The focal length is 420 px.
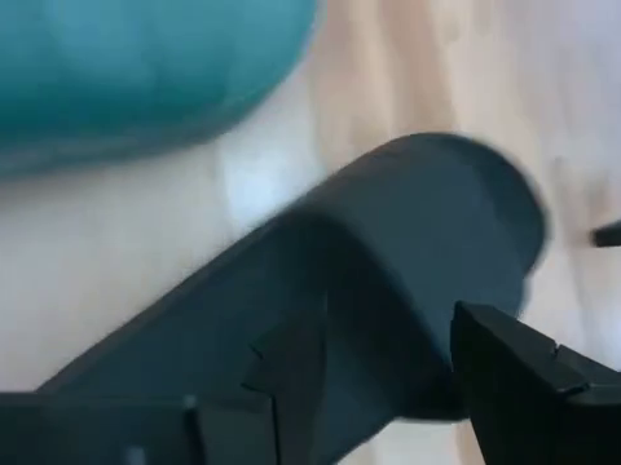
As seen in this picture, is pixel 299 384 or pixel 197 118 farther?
pixel 197 118

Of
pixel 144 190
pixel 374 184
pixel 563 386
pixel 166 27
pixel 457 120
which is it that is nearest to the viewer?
pixel 563 386

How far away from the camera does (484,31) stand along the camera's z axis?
233 millimetres

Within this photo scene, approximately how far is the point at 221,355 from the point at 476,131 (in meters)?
0.17

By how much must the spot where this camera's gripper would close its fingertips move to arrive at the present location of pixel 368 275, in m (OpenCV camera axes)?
(-0.003, -0.006, 0.021)

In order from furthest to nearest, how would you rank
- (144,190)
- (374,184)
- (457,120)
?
(457,120), (144,190), (374,184)

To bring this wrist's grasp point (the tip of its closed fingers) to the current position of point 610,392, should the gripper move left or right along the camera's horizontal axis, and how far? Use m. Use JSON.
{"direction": "right", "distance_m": 0.021}

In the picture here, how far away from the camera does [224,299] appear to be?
5.81 inches

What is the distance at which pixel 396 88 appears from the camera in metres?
0.21

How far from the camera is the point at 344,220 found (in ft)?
0.41

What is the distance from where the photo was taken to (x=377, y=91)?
7.93 inches

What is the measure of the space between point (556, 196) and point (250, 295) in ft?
0.65

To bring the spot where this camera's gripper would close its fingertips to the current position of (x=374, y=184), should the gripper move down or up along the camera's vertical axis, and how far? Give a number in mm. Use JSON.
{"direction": "up", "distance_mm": 35}

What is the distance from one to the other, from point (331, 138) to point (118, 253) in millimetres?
99

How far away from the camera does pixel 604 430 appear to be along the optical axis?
4.7 centimetres

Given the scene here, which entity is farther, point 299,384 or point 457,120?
point 457,120

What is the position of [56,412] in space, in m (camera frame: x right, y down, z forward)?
(-0.021, 0.015, 0.037)

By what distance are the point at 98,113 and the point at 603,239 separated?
0.28 m

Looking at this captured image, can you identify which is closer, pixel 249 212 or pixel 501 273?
pixel 501 273

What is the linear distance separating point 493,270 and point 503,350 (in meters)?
0.08

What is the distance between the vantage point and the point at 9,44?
0.10 meters

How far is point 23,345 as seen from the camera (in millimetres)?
141

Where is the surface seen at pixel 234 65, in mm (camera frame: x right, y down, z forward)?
(-24, -55, 140)

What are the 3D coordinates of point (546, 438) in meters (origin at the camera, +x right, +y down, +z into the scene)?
(0.035, 0.031, 0.059)

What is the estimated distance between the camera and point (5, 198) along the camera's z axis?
143 mm

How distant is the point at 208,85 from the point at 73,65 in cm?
3.7

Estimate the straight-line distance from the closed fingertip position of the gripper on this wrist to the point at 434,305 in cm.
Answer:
2.4
